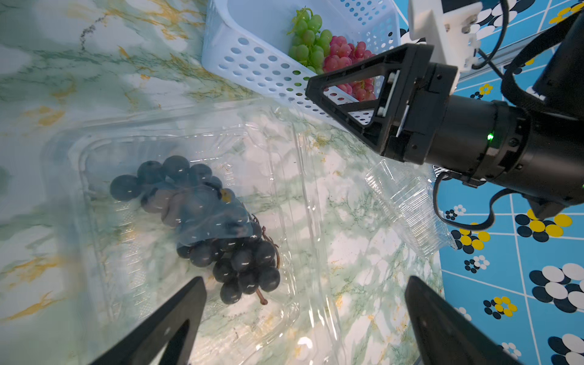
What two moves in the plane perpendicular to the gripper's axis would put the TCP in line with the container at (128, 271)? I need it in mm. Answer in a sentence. The gripper should go 135 millimeters to the left and 49 millimeters down.
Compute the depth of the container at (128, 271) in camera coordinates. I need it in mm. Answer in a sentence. It's 159 millimeters away.
